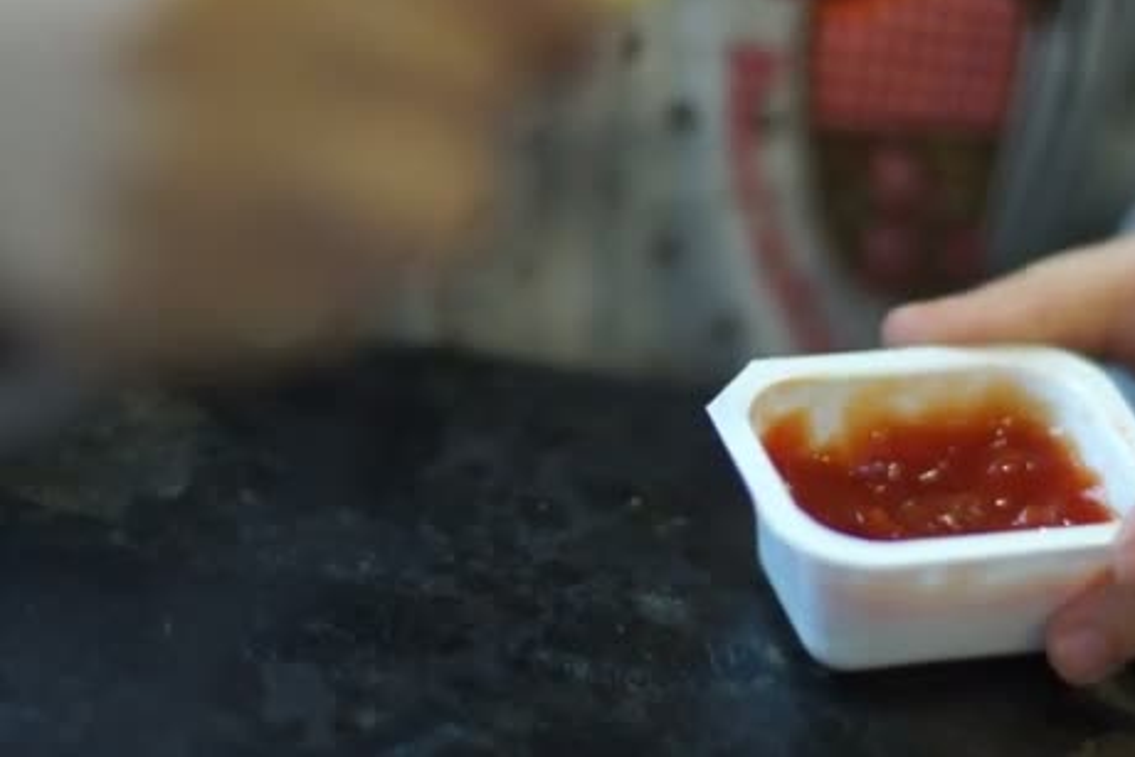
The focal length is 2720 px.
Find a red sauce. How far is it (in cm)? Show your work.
Location: (936, 469)
Endpoints: (773, 462), (1096, 477)
Size in the image = √((1096 − 773)² + (477 − 462)²) = 323 px
Actual size ≈ 4.5 cm
Distance = focal length × actual size ÷ size in the image = 2720 × 4.5 ÷ 323 = 37.9 cm
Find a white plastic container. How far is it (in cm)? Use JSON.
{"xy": [931, 570], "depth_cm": 35.2}
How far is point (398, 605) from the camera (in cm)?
36.9
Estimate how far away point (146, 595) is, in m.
0.367
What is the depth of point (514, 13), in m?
0.313
